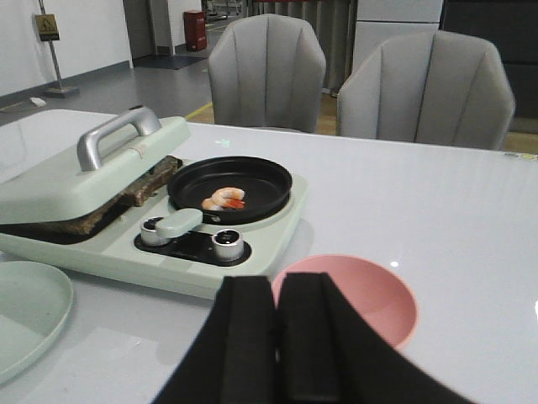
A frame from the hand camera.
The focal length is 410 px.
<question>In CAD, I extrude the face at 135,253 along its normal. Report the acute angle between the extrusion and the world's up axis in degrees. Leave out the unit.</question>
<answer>5</answer>
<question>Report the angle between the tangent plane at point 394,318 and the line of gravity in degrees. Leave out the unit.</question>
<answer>36</answer>
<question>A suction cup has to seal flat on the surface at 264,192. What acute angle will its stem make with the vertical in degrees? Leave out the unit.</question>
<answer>3</answer>
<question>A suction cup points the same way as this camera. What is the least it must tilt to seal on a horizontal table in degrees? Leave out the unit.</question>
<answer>61</answer>
